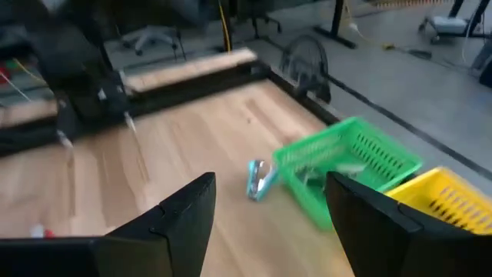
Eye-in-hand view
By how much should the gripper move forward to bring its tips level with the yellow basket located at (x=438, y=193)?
163 millimetres
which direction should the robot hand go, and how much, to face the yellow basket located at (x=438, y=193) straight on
218 millimetres right, 112 millimetres down
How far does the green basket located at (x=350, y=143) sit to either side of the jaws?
147 millimetres right
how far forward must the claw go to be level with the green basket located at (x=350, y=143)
271 millimetres
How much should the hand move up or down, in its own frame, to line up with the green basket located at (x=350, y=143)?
90 millimetres down
